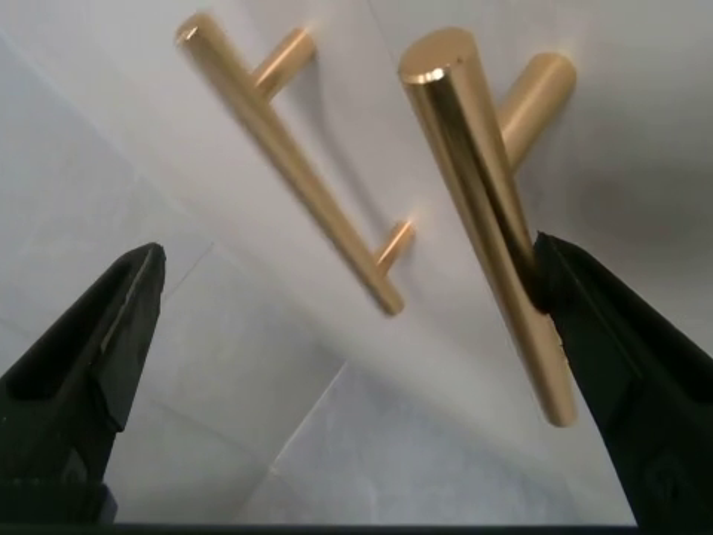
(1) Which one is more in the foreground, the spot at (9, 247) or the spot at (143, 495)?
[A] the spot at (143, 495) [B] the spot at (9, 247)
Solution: B
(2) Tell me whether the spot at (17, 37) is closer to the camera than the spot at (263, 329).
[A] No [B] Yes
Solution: B
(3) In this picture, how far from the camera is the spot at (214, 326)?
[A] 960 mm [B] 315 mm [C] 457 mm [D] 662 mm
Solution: D
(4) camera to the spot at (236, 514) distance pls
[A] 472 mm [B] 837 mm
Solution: B
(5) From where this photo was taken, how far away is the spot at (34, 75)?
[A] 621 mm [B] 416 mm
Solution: B
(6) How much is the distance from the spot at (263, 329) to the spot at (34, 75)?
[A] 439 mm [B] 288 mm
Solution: A
